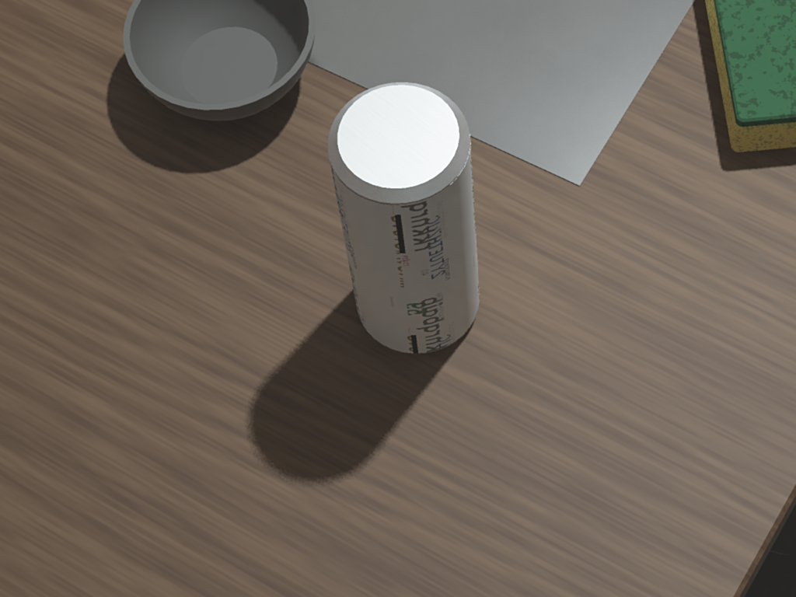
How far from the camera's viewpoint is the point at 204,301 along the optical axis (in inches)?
32.00

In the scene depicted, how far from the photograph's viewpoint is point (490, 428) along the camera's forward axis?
77.6 cm

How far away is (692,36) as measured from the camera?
861 millimetres

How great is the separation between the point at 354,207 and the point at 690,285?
180 millimetres

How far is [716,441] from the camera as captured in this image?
2.515 feet

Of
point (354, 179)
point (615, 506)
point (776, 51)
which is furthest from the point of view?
point (776, 51)

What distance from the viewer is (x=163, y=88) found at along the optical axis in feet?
2.787

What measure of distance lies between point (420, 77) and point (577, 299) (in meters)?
0.135

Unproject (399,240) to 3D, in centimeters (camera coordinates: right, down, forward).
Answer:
(0.1, -2.2, 70.3)

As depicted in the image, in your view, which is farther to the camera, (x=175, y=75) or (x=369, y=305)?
(x=175, y=75)

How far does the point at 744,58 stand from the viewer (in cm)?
82.0

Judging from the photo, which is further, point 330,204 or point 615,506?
point 330,204

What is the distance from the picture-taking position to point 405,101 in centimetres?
69.4

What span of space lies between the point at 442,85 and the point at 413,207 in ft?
0.612

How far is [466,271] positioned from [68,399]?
0.598ft

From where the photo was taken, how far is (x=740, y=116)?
806 mm

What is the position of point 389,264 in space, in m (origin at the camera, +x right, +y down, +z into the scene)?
(-0.003, -0.013, 0.721)

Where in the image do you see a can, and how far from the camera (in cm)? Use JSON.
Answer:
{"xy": [407, 214], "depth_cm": 68.6}
